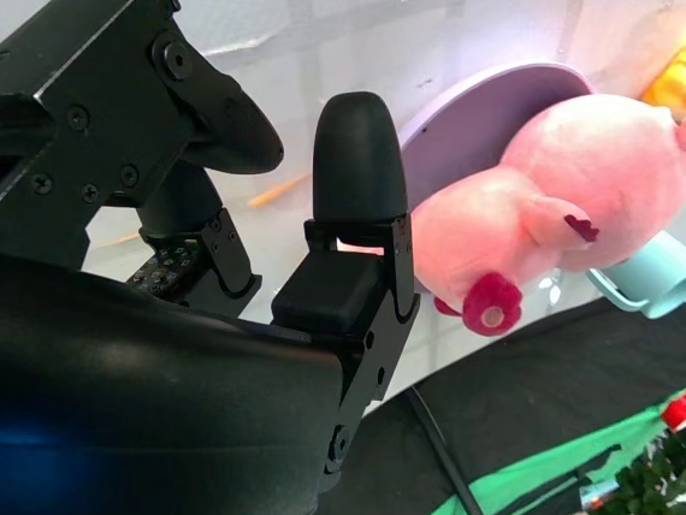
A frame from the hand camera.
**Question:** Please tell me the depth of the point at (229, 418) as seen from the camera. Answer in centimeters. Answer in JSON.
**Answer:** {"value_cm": 6.8}

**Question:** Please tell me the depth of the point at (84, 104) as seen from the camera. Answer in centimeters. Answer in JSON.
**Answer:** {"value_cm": 7.0}

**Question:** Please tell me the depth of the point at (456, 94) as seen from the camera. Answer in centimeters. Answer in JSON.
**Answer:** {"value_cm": 27.6}

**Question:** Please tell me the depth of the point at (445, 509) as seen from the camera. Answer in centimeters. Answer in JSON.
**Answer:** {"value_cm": 81.3}

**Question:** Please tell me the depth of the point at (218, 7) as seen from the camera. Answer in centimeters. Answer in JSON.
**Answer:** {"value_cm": 20.6}

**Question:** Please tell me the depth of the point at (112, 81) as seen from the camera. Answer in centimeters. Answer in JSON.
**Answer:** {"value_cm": 7.4}

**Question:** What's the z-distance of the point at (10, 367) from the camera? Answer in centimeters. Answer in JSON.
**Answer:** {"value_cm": 5.1}

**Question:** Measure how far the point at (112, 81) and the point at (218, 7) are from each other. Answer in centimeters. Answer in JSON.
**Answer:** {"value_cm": 15.7}

